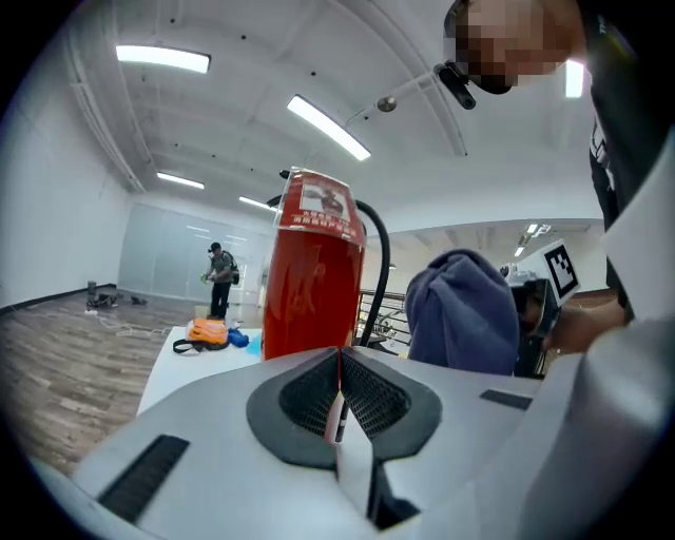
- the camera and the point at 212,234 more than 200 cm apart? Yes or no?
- yes
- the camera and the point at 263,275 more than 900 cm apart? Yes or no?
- no
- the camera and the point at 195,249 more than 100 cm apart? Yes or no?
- yes
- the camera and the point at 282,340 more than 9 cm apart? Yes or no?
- yes
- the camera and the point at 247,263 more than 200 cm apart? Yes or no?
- yes
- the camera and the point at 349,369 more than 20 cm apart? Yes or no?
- no
